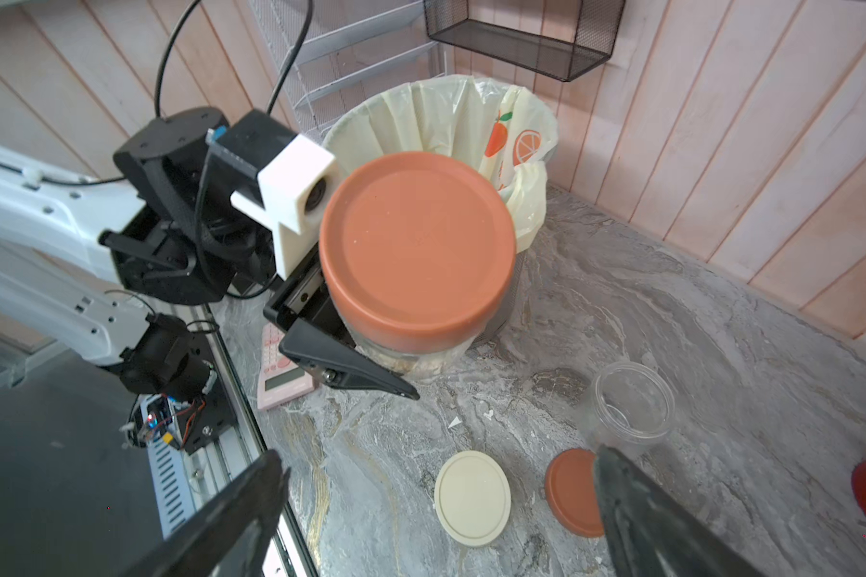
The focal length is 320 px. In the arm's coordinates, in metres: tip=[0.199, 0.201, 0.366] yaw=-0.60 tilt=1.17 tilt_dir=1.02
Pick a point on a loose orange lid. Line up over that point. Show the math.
Loose orange lid: at (570, 491)
Going straight down, the gripper lands at: (477, 544)
Offset right in the image ≈ 0.110 m
Offset up in the image ≈ 0.048 m
Image right, in the arm's axes = (cos(yaw), sin(yaw)) = (cos(-0.60), sin(-0.60)) = (0.825, -0.565)
Image up, in the arm's axes = (-sin(yaw), cos(yaw)) = (0.565, 0.825)
Move = offset right · image right + offset up · image up = 0.110 · (0.825, -0.565) + 0.048 · (0.565, 0.825) = (0.118, -0.023) m
Target = tip + move = (0.199, 0.201) + (0.118, -0.023) = (0.317, 0.178) m
Length of the move = √(0.118² + (-0.023)²) = 0.120 m
Lined up to begin with (within 0.02 m)? 0.120 ≥ 0.02, so no
